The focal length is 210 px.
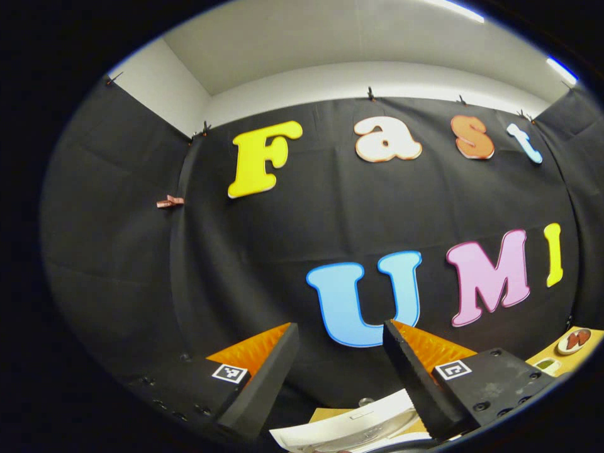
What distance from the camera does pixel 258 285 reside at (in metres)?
0.563

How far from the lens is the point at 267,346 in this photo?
10.3 centimetres

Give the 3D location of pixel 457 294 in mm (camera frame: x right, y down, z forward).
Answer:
(433, 224, 413)

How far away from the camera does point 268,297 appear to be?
547 mm

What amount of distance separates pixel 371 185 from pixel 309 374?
687 millimetres

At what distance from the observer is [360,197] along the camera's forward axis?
569 millimetres

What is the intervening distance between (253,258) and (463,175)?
75.6 cm

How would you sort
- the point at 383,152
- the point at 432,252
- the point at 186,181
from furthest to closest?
the point at 186,181, the point at 383,152, the point at 432,252

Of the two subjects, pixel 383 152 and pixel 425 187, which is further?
pixel 383 152

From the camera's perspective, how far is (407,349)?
8.1 centimetres

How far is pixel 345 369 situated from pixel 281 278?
365 millimetres

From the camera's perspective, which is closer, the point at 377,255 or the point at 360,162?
the point at 377,255

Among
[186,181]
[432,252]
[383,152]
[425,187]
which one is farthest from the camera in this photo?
[186,181]

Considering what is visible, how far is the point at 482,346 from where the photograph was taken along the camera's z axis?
316mm

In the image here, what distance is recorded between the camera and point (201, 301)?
0.583 meters

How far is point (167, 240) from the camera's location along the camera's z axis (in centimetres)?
62.5

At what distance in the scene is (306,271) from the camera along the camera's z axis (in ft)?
1.786

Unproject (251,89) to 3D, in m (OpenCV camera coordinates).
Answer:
(-0.339, -0.907, 0.902)

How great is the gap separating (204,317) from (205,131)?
0.936 meters

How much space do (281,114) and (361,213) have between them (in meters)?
0.613

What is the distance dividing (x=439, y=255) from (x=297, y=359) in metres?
0.541

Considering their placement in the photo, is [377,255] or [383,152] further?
[383,152]

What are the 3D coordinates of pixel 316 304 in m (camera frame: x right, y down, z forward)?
(0.034, 0.243, 0.511)
